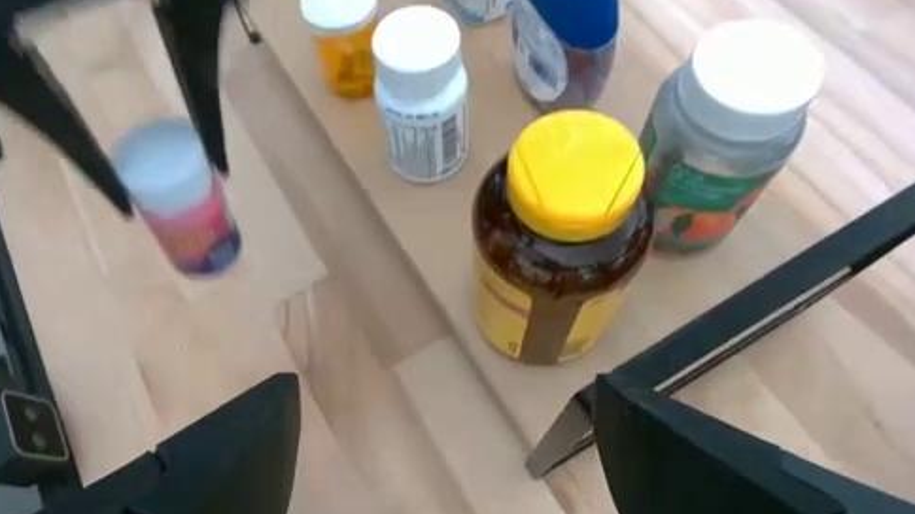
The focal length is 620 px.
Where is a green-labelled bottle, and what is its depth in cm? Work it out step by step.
Pixel: (734, 137)
Endpoints: (660, 85), (773, 177)
Span in pixels = sqrt((773 - 660)**2 + (177 - 85)**2) = 146 px
Real span ~ 6.3 cm
Depth = focal length * real span / span in pixels = 620 * 6.3 / 146 = 26.8 cm
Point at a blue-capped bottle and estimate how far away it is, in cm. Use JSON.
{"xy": [568, 19], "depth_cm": 31.4}
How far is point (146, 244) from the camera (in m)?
0.435
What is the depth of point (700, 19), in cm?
45.7
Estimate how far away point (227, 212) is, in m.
0.285
